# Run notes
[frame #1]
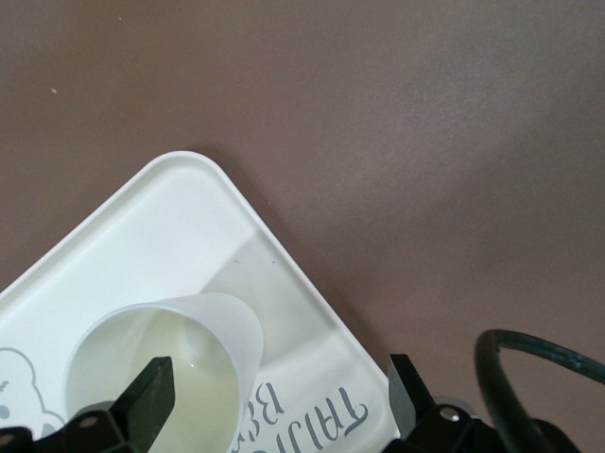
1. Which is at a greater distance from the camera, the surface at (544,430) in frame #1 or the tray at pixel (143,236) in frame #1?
Of the surface at (544,430) in frame #1 and the tray at pixel (143,236) in frame #1, the one with the larger depth is the tray at pixel (143,236) in frame #1.
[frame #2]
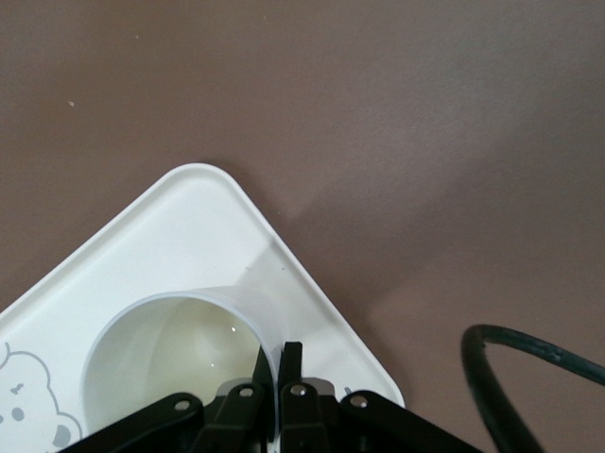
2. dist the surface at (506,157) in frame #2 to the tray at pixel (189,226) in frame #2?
Going straight from the surface at (506,157) in frame #2 to the tray at pixel (189,226) in frame #2 covers 8.2in.
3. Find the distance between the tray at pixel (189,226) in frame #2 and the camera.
The distance between the lens and the tray at pixel (189,226) in frame #2 is 9.5in.
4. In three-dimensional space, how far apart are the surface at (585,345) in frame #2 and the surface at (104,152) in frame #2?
The actual distance between the surface at (585,345) in frame #2 and the surface at (104,152) in frame #2 is close to 13.3in.
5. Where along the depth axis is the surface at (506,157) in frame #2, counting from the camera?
The distance between the lens and the surface at (506,157) in frame #2 is 9.0in.
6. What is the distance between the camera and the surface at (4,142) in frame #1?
Judging by eye, the surface at (4,142) in frame #1 is 9.7in from the camera.
